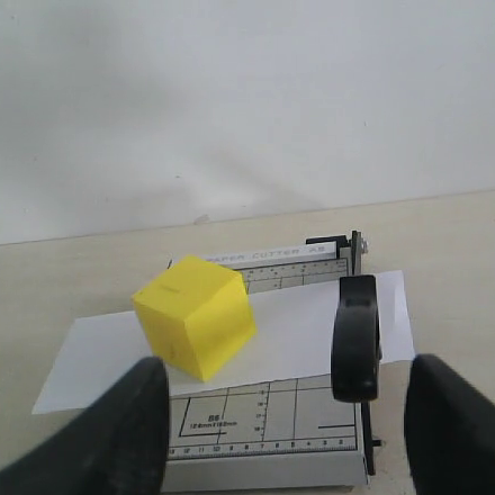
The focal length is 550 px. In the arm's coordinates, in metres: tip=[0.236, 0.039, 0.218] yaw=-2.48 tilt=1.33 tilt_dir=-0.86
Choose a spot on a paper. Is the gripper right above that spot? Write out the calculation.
Paper: pixel (289, 348)
Spot straight below the gripper: below the image
Error right in the image: about -0.035 m
Error up in the image: about 0.222 m
Image right, in the arm's axes = (cos(yaw), sin(yaw)) = (cos(-2.48), sin(-2.48)) = (-0.789, -0.614)
Image up, in the arm's axes = (-sin(yaw), cos(yaw)) = (0.614, -0.789)
Move = error right * image right + error up * image up = -0.035 * (-0.789, -0.614) + 0.222 * (0.614, -0.789) = (0.164, -0.154) m
Target = tip + move = (0.236, 0.039) + (0.164, -0.154) = (0.400, -0.115) m
Length of the move = sqrt(0.164^2 + (-0.154)^2) = 0.225 m
Lined up (within 0.02 m)? 0.225 >= 0.02, so no
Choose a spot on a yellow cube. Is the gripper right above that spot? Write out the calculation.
Yellow cube: pixel (195, 314)
Spot straight below the gripper: below the image
Error right in the image: about -0.091 m
Error up in the image: about 0.207 m
Image right, in the arm's axes = (cos(yaw), sin(yaw)) = (cos(-2.48), sin(-2.48)) = (-0.789, -0.614)
Image up, in the arm's axes = (-sin(yaw), cos(yaw)) = (0.614, -0.789)
Move = error right * image right + error up * image up = -0.091 * (-0.789, -0.614) + 0.207 * (0.614, -0.789) = (0.199, -0.107) m
Target = tip + move = (0.236, 0.039) + (0.199, -0.107) = (0.435, -0.068) m
Length of the move = sqrt(0.199^2 + (-0.107)^2) = 0.226 m
Lined up (within 0.02 m)? 0.226 >= 0.02, so no
